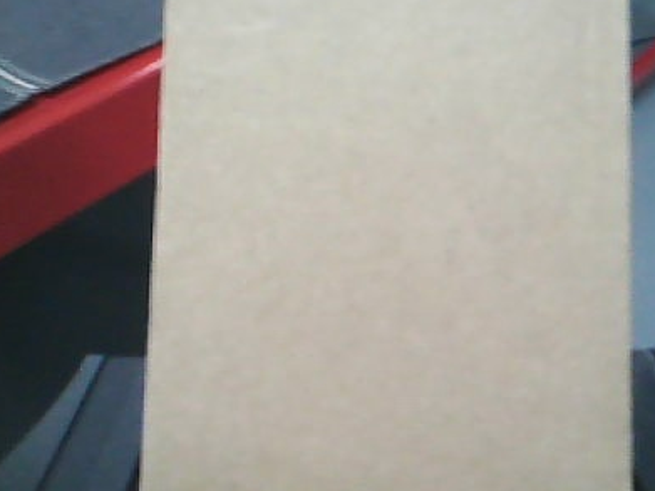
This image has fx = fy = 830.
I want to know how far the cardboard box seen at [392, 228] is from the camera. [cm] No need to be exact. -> About 8cm.
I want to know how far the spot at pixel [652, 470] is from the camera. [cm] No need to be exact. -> About 9cm.
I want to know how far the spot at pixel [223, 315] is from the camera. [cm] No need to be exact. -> About 8cm.
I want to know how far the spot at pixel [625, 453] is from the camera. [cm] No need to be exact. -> About 8cm.
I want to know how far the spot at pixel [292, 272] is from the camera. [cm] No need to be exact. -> About 8cm.
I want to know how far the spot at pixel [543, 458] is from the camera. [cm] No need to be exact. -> About 8cm.
